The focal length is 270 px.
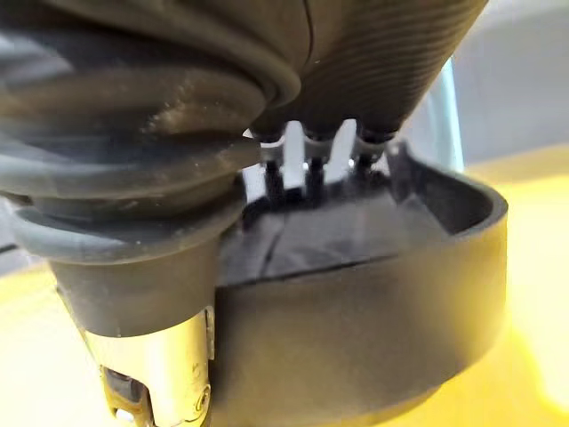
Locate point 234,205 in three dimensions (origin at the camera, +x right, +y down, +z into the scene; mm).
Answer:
(-10, -4, 61)

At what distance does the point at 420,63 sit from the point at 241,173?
5.4 centimetres

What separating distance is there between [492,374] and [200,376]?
0.308ft

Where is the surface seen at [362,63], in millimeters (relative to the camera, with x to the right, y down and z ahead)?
(20, -38, 64)

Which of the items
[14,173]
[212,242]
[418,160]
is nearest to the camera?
[14,173]

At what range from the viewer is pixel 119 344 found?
0.061 m

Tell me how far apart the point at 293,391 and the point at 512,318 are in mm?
96

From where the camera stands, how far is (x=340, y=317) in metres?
0.072

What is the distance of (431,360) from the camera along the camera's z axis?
0.081 meters

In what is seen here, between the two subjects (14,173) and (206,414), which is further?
(206,414)

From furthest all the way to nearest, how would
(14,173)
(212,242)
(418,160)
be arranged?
(418,160) > (212,242) > (14,173)

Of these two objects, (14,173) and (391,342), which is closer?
(14,173)

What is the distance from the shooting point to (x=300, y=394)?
0.077m

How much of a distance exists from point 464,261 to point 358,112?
57 millimetres

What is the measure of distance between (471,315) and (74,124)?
0.111 meters

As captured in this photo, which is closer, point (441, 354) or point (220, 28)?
point (220, 28)

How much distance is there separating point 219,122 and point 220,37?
0.014 meters

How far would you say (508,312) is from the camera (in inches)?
4.20

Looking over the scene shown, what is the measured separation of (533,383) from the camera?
8.0 cm

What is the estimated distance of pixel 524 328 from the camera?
0.101 m

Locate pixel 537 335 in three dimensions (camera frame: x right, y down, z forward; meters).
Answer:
(0.094, 0.040, 0.096)

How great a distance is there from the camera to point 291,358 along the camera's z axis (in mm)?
74

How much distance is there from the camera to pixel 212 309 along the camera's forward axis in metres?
0.069
